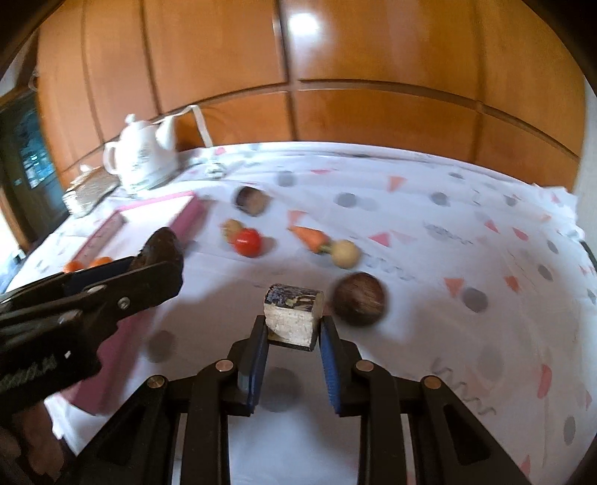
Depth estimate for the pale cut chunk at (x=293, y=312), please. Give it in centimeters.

About 10 cm.

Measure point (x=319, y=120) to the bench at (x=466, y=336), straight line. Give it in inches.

About 17 in.

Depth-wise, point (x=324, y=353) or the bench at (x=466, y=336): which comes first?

Point (x=324, y=353).

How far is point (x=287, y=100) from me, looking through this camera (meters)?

About 0.39 m.

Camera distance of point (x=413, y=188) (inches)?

About 11 in.

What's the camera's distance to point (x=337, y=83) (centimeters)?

About 34 cm.

